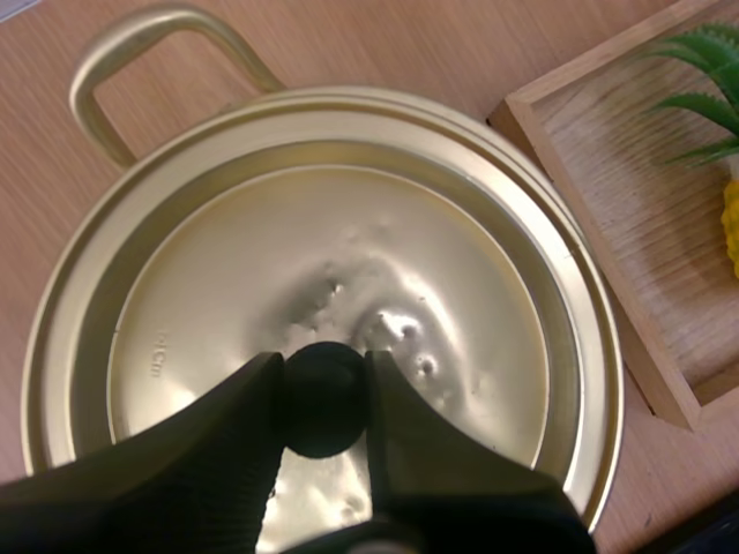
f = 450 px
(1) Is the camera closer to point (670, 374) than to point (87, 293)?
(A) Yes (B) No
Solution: (B)
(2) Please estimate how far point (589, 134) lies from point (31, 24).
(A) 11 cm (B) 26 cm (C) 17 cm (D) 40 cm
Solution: (B)
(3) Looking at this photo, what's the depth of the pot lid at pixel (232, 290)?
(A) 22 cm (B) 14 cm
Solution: (B)
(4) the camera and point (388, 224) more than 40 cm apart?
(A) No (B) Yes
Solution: (A)
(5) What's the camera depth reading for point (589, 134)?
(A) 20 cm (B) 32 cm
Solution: (A)
